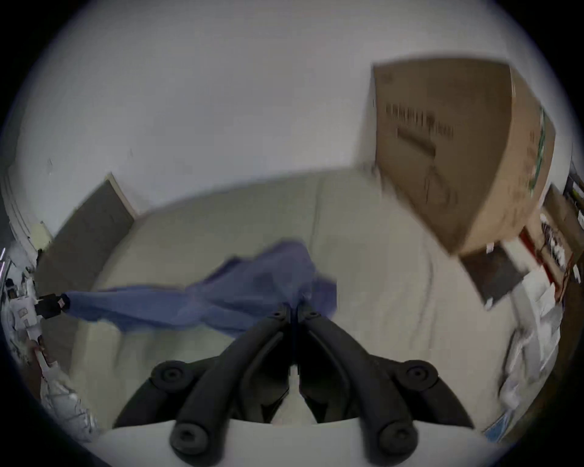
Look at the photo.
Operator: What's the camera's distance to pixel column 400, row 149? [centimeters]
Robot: around 49.9 centimeters
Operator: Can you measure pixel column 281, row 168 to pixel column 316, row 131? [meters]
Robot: around 0.236 meters
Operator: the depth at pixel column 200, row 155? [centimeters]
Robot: around 69.4 centimeters
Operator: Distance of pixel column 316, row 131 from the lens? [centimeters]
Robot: around 65.0 centimeters
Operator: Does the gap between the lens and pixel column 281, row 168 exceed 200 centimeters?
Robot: no
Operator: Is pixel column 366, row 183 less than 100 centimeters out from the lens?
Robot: yes
